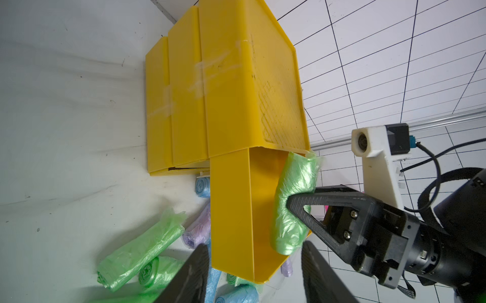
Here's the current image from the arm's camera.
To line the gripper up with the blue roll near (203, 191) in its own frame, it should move 95 millimeters to the left and 133 millimeters down.
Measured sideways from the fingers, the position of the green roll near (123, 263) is 160 millimeters to the left.
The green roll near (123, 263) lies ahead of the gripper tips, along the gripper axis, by 70 millimeters.
